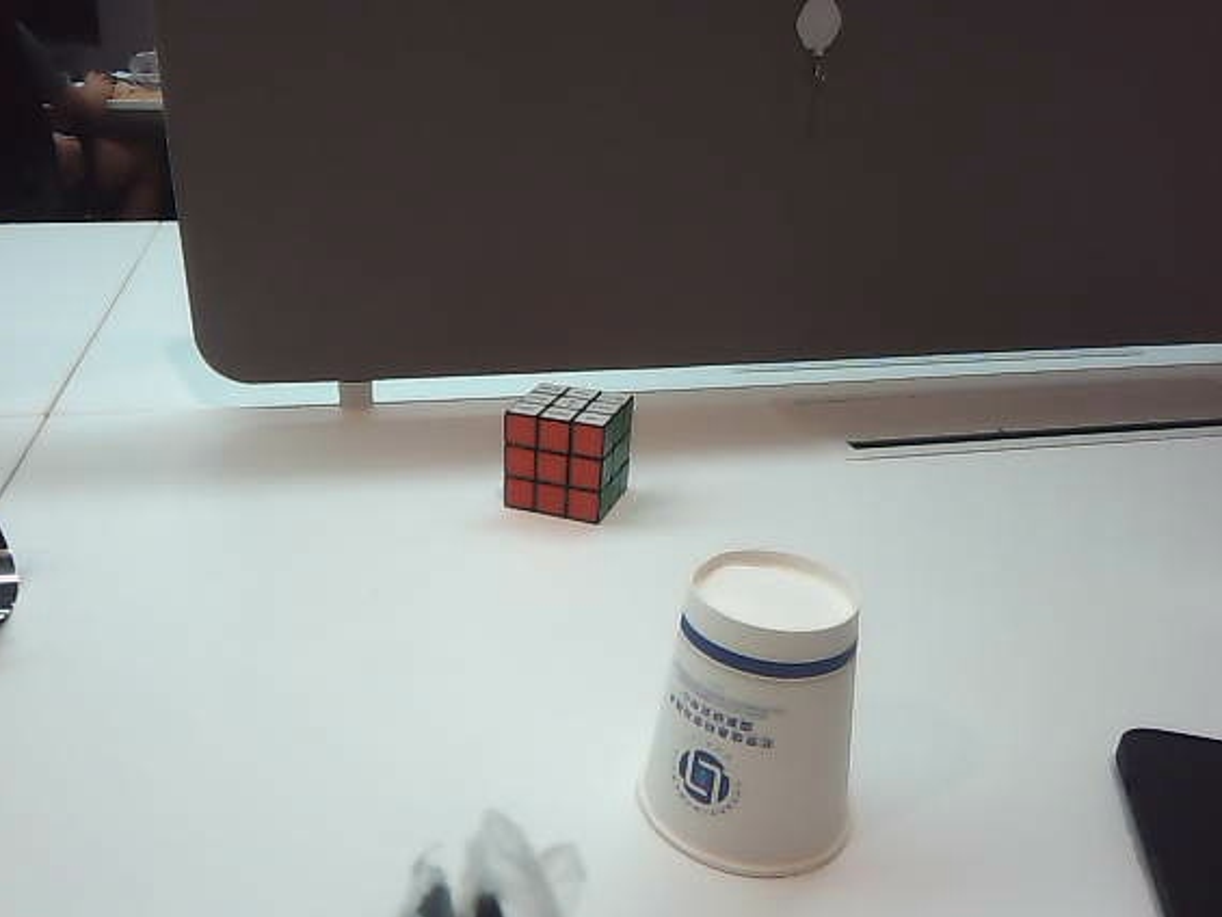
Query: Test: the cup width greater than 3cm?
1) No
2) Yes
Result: 2
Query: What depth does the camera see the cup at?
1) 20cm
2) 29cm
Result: 2
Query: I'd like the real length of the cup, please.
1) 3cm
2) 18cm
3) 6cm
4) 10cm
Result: 4
